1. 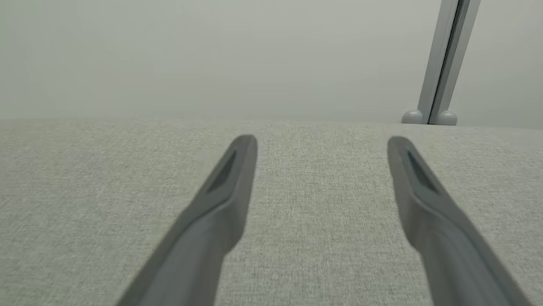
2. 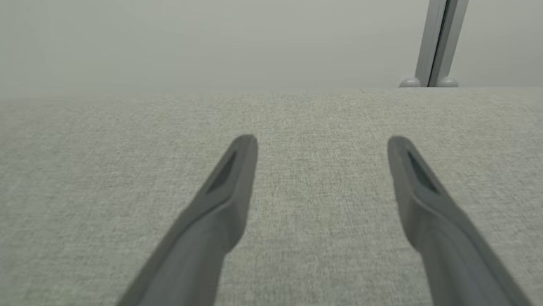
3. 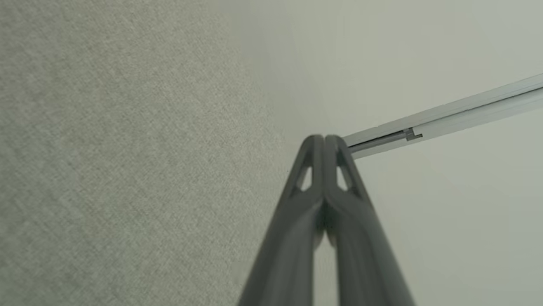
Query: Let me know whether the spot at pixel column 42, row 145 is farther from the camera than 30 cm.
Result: no
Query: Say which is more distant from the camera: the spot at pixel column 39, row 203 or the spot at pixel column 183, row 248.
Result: the spot at pixel column 183, row 248
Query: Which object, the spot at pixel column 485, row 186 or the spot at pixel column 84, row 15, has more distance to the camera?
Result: the spot at pixel column 485, row 186
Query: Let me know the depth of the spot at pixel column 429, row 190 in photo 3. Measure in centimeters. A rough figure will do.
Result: 71 cm
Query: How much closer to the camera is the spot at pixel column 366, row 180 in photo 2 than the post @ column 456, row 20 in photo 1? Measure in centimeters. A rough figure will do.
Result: 37 cm
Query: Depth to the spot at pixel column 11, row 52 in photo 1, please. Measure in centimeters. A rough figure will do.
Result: 67 cm
